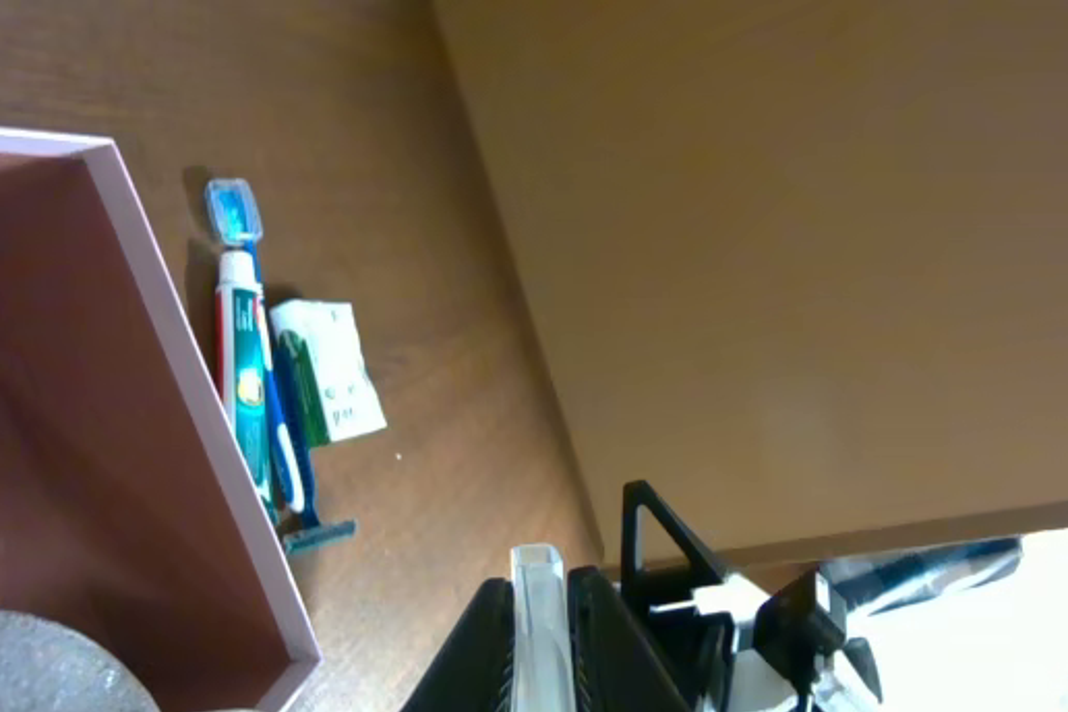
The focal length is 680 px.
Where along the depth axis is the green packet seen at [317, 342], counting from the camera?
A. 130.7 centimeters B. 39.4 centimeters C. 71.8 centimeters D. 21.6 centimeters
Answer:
B
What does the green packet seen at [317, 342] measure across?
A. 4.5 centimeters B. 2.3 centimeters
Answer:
A
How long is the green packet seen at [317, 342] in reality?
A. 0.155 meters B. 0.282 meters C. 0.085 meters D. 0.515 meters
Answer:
C
